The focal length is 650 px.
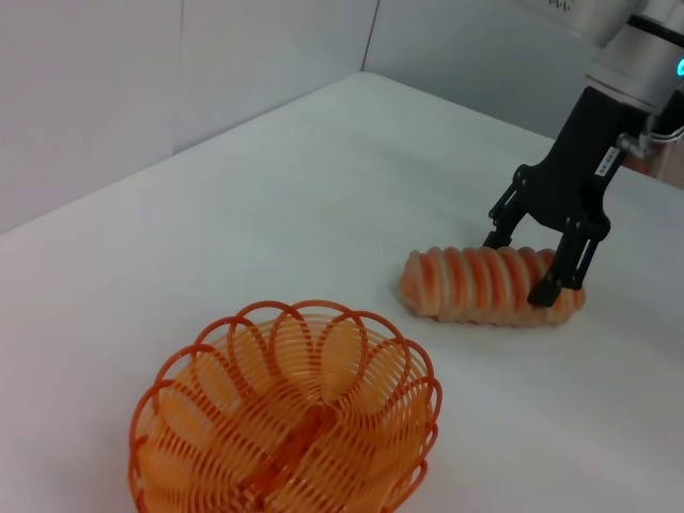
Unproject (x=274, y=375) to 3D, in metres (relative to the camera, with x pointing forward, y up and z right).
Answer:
(0.363, -0.065, -0.034)

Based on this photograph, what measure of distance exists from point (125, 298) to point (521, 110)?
0.618m

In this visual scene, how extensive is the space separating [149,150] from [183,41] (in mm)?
92

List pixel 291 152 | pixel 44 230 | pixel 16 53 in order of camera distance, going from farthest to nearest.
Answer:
pixel 291 152 > pixel 44 230 > pixel 16 53

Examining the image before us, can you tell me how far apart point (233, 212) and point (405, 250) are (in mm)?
143

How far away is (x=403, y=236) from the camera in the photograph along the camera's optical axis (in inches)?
21.52

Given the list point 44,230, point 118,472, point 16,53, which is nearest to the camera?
point 118,472

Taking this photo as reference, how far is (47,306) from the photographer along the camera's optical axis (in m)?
0.401

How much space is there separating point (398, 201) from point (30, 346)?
337 millimetres

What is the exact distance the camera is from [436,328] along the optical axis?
1.496 ft

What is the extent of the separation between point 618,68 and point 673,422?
8.98 inches

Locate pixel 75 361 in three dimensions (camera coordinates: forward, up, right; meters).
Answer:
(0.370, -0.058, -0.146)

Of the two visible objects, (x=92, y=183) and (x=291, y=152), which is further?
(x=291, y=152)

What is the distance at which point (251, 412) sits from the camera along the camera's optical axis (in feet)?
1.128

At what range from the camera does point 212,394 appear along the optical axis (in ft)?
1.094

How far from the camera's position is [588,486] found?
0.369m

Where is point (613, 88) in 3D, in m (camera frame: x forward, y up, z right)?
(0.388, 0.101, 0.165)

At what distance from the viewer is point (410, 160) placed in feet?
2.200

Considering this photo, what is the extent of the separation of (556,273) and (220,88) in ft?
1.111

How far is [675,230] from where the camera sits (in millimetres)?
659

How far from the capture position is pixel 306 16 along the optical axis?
2.186 feet

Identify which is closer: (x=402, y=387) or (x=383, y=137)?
(x=402, y=387)

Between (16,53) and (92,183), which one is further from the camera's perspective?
(92,183)
